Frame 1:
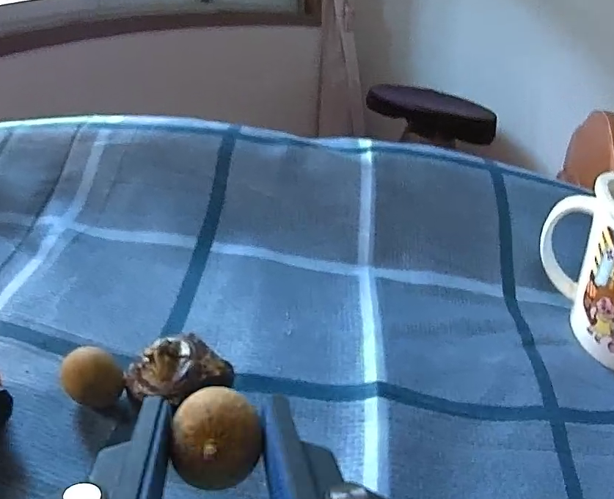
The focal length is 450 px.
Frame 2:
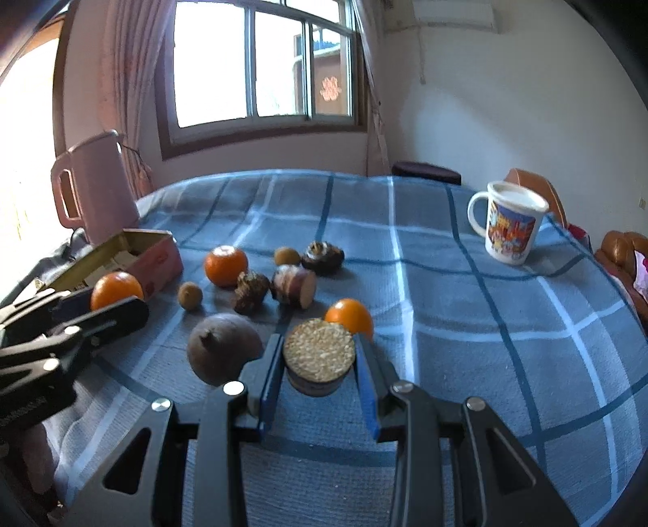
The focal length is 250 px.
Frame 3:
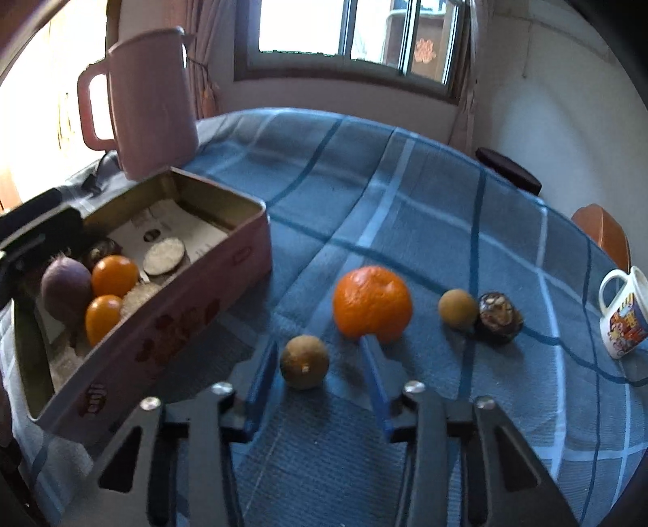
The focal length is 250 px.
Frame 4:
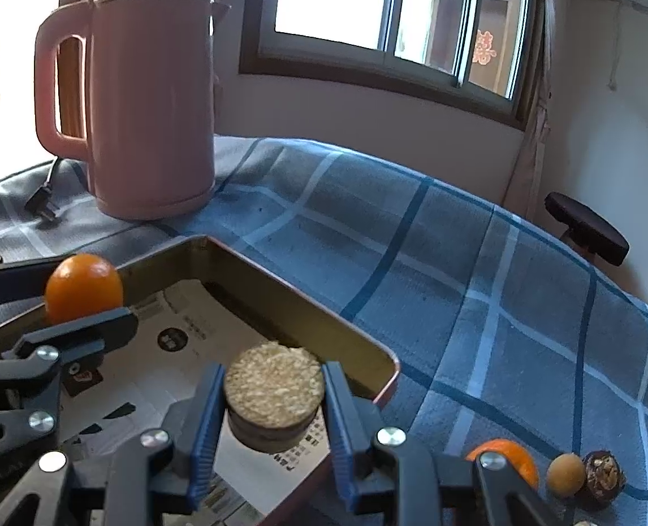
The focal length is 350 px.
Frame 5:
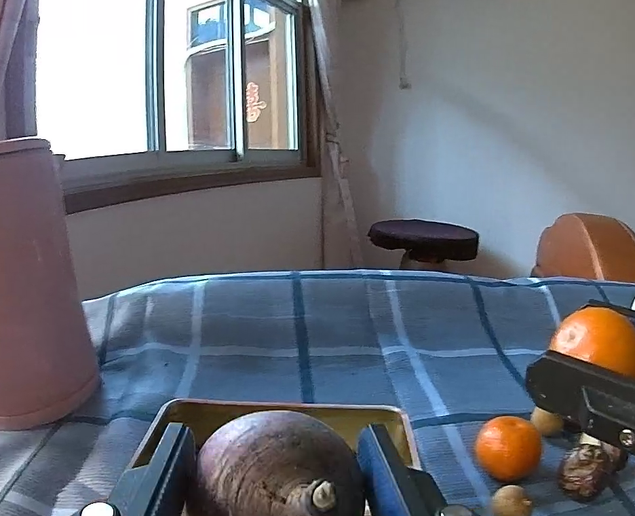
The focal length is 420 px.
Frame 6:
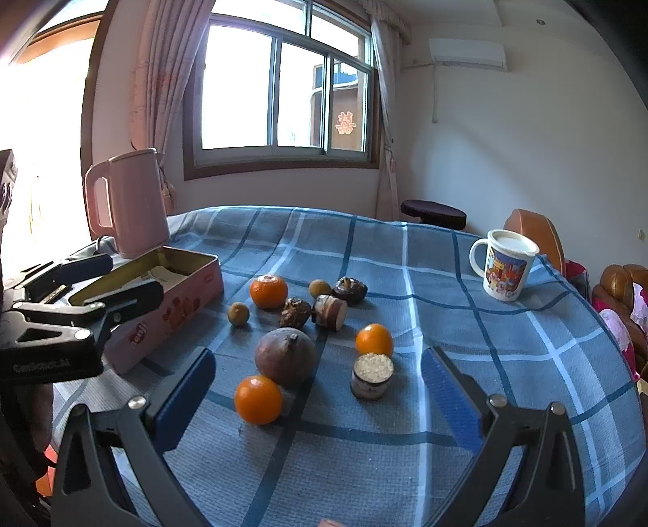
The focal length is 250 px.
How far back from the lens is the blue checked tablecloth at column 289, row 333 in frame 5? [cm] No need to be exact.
40 cm
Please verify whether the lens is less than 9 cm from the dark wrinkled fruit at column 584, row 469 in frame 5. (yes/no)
no
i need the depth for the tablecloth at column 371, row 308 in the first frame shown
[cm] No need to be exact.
25 cm
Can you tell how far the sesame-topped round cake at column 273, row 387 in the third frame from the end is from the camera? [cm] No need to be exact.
10 cm
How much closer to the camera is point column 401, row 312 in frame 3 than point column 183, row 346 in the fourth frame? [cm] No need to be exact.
6 cm
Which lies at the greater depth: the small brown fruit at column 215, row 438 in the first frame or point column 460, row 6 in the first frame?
point column 460, row 6 in the first frame
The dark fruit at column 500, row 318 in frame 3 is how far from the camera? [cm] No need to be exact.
13 cm
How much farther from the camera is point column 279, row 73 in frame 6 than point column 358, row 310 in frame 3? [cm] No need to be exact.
110 cm
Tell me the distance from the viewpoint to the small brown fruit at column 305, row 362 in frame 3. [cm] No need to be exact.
11 cm
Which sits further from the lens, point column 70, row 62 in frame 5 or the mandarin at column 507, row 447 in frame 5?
point column 70, row 62 in frame 5
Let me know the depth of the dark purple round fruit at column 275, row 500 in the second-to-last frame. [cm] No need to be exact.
8 cm
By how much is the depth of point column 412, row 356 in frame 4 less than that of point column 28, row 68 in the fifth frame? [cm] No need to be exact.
61 cm
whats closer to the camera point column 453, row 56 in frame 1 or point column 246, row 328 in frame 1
point column 246, row 328 in frame 1
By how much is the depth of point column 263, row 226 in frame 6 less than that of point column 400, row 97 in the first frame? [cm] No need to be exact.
144 cm
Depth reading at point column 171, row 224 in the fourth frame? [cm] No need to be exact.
30 cm
